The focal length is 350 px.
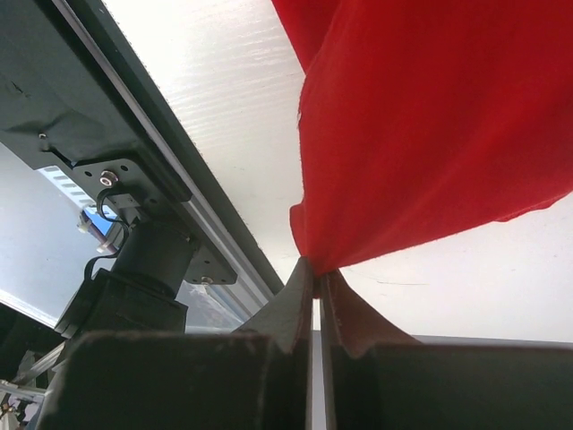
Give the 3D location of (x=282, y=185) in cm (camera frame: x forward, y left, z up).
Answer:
(28.1, 0.4, 2.7)

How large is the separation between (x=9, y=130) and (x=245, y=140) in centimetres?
19.6

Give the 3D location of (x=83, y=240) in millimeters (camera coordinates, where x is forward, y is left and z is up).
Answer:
(410, 241, -24)

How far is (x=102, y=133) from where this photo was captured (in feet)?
0.875

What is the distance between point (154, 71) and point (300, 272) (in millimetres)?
168

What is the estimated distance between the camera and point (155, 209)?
0.315 meters

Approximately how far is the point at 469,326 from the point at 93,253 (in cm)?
46.7

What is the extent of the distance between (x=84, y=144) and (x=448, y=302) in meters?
0.385

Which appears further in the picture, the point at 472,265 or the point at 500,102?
the point at 472,265

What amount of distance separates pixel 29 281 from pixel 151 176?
1.295 feet

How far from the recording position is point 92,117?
0.255 meters

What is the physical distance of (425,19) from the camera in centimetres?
16.9

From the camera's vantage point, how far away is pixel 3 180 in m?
0.336

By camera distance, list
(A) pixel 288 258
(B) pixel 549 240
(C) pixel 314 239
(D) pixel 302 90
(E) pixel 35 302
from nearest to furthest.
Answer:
(C) pixel 314 239, (D) pixel 302 90, (B) pixel 549 240, (A) pixel 288 258, (E) pixel 35 302

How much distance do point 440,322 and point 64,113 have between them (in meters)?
0.436

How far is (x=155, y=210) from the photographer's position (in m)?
0.317

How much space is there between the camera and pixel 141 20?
19.5 cm

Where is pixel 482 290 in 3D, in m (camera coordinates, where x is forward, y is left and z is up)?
(0.351, -0.197, -0.072)

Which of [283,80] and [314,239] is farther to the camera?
[283,80]

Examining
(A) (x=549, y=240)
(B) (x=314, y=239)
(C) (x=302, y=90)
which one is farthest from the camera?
(A) (x=549, y=240)

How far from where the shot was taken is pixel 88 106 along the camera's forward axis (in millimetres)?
247

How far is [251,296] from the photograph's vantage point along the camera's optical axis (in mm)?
450

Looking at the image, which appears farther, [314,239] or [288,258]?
[288,258]
